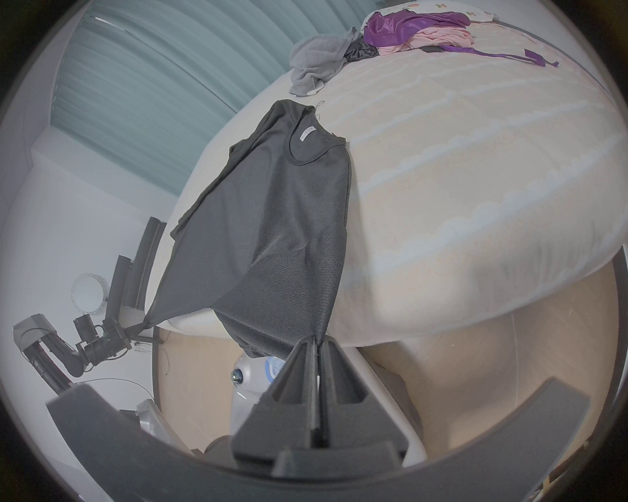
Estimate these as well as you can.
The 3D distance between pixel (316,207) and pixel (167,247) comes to 75.7 centimeters.
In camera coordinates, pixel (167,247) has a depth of 58.6 centimeters.
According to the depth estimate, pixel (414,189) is 12.5 centimeters from the camera.
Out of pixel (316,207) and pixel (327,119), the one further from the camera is pixel (327,119).
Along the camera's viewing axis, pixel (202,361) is 90.1 centimeters out.
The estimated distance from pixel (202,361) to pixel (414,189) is 140.8 centimeters.
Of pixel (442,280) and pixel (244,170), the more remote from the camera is pixel (244,170).
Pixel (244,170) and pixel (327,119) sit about 19.2 centimeters from each other.
